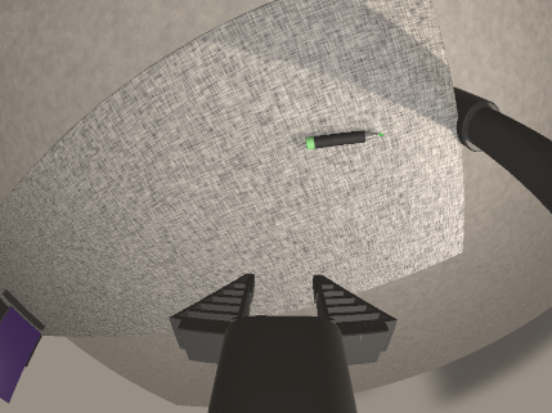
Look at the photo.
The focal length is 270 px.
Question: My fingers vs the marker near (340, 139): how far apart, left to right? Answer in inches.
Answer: 3.0 right

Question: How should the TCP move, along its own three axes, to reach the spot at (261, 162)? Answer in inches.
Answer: 1.4 left; 0.1 up; 10.7 forward

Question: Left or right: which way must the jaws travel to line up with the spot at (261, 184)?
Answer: left

